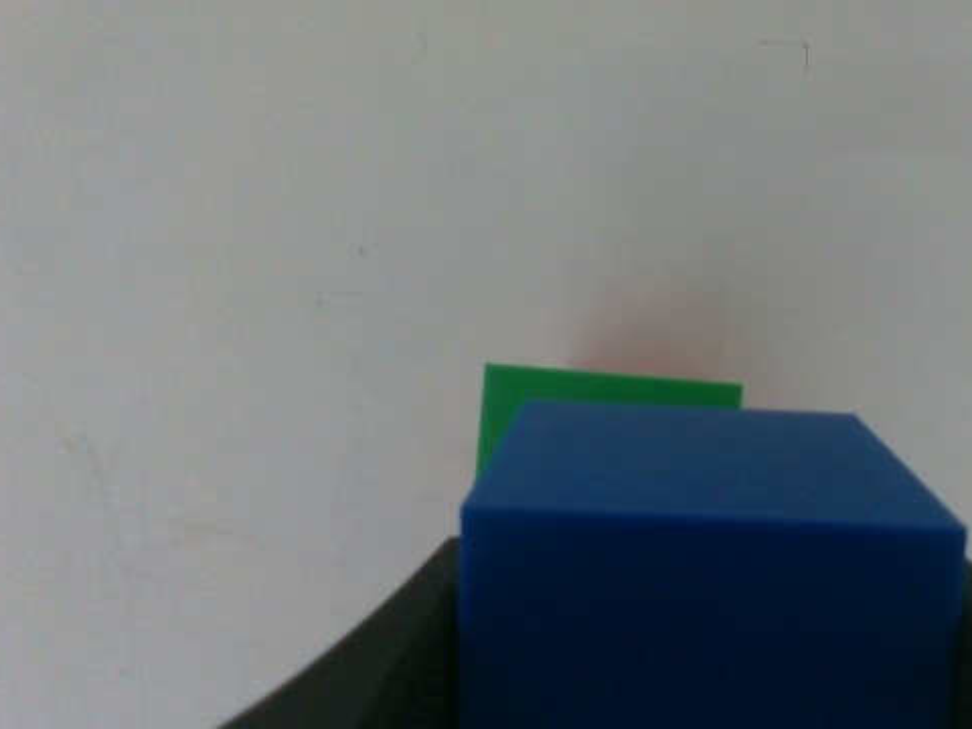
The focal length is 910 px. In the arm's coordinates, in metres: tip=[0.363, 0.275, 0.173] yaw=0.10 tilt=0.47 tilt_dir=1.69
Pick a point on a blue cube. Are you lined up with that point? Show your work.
Blue cube: pixel (711, 574)
Going straight down, the gripper lands at: (681, 616)
Offset right in the picture ≈ 0.003 m
Offset up in the picture ≈ 0.008 m
Picture right, in the arm's axes = (cos(yaw), sin(yaw)) = (cos(0.10), sin(0.10)) = (0.995, 0.100)
Picture up, in the arm's axes = (-sin(yaw), cos(yaw)) = (-0.100, 0.995)
Move = offset right · picture right + offset up · picture up = 0.003 · (0.995, 0.100) + 0.008 · (-0.100, 0.995) = (0.002, 0.008) m
Target = tip + move = (0.363, 0.275) + (0.002, 0.008) = (0.365, 0.283) m
Length of the move = √(0.002² + 0.008²) = 0.008 m
Lined up (within 0.02 m)? 0.008 < 0.02, so yes
